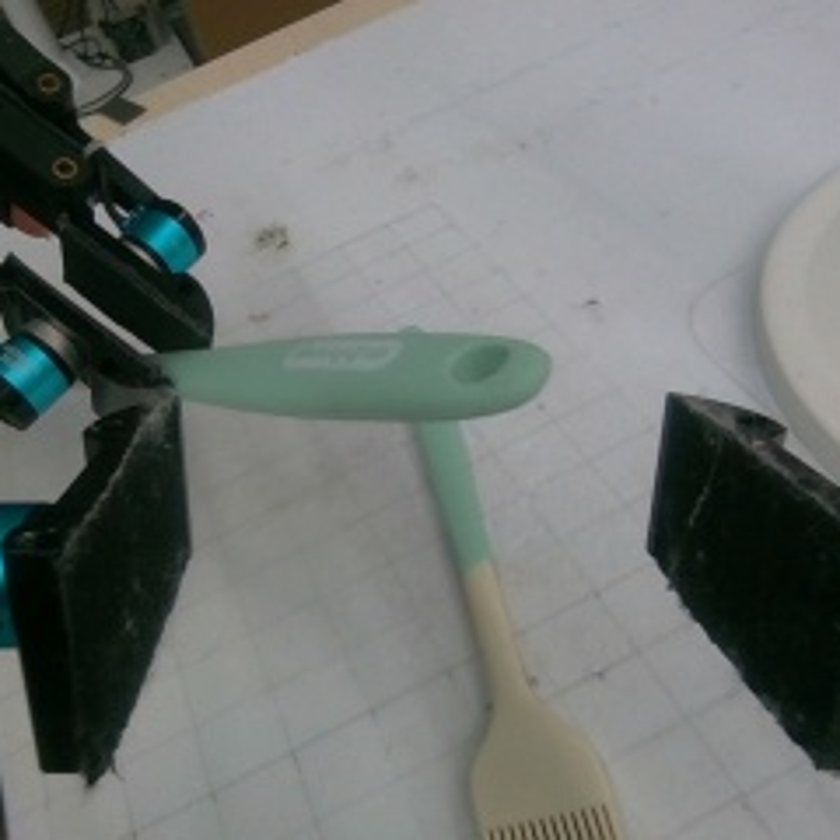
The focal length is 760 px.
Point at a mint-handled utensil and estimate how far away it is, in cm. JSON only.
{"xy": [407, 376], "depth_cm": 10.8}
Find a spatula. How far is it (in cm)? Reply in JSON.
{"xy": [540, 782], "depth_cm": 18.0}
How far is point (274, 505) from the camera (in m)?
0.263
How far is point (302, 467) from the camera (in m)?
0.270
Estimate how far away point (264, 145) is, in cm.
42.4
